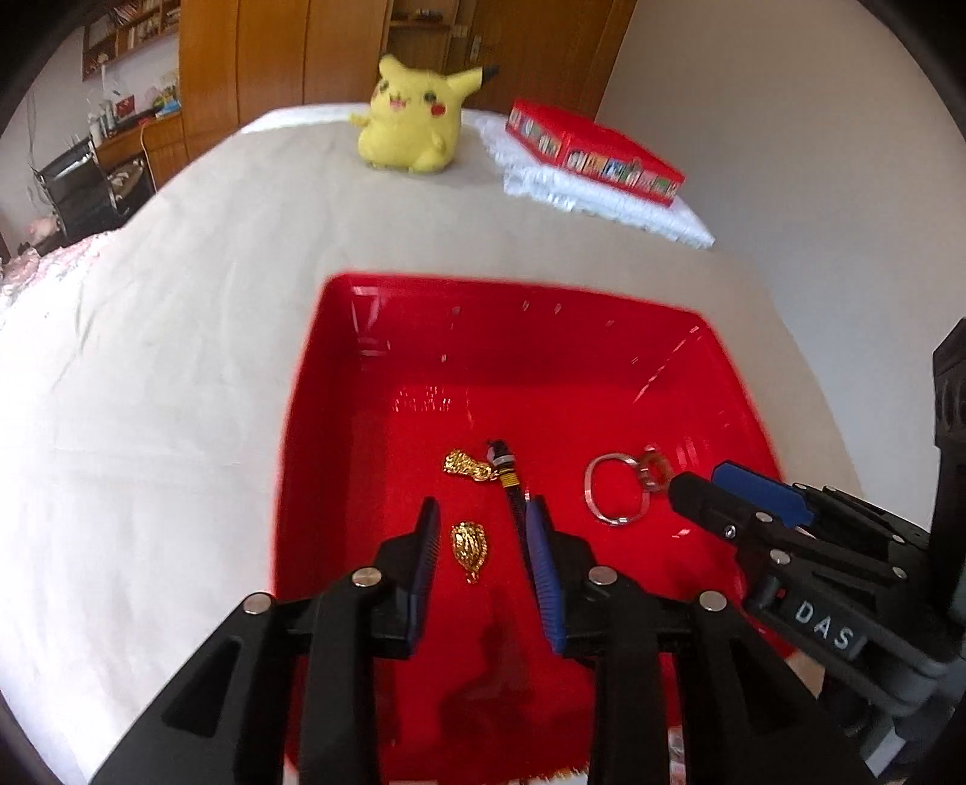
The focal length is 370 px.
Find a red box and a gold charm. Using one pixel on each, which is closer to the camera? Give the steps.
Red box: pixel (595, 151), depth: about 40.3 cm
Gold charm: pixel (464, 465), depth: about 20.2 cm
Depths: 20.2 < 40.3
Closer: gold charm
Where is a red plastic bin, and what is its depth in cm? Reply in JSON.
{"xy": [337, 387], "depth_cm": 19.3}
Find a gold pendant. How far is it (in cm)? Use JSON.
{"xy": [470, 547], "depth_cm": 18.0}
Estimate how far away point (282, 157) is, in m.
0.391
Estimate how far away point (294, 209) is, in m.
0.315
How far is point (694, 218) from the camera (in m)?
0.495
